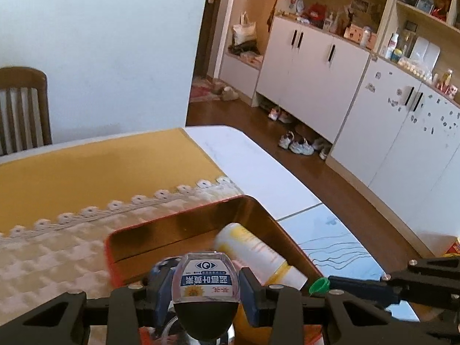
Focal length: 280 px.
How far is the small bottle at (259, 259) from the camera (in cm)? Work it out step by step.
True size ≈ 10.2 cm
Endpoints: (220, 231), (299, 289)
Size in the image = √((299 − 220)² + (289 − 231)²) = 98 px
Depth = focal length × true size / size in the image = 280 × 10.2 / 98 = 29.1 cm
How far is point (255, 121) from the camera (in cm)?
235.5
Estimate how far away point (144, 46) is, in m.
0.976
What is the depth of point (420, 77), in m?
1.163
